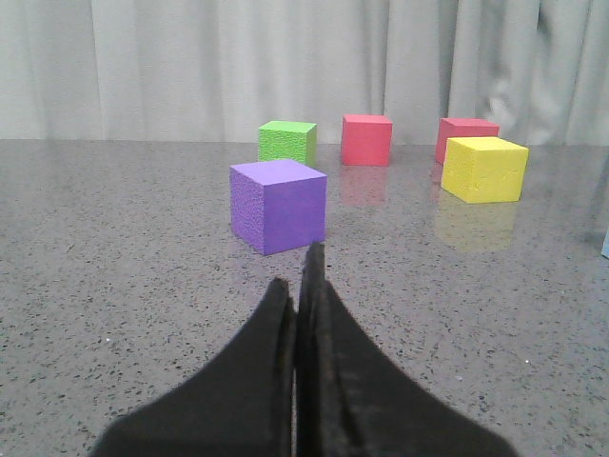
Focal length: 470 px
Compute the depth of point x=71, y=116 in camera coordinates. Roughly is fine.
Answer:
72 cm
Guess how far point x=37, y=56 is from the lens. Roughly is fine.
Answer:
69 cm
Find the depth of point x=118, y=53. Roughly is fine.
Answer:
69 cm
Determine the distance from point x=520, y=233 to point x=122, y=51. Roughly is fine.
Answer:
59 cm
